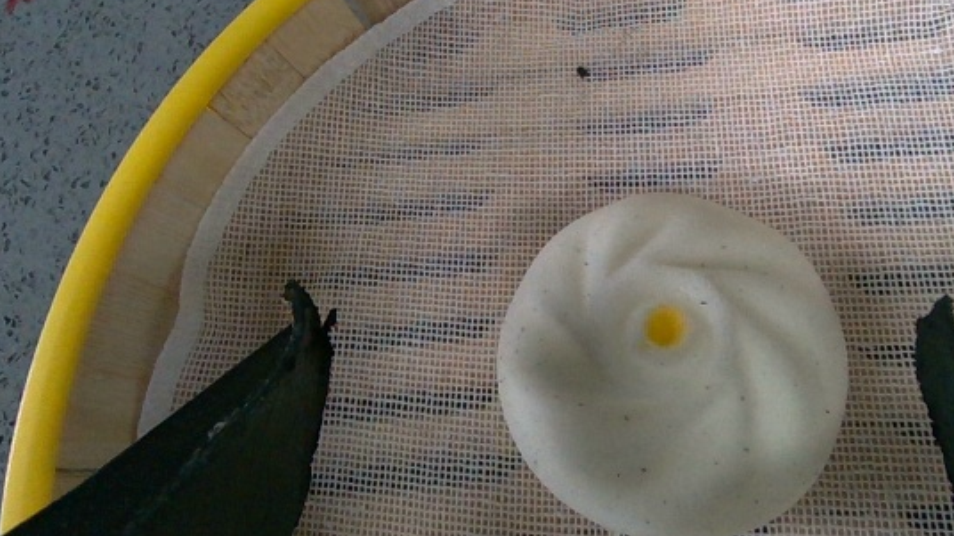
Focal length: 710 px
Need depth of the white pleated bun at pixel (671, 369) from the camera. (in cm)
10.2 centimeters
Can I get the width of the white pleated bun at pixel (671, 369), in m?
0.055 meters
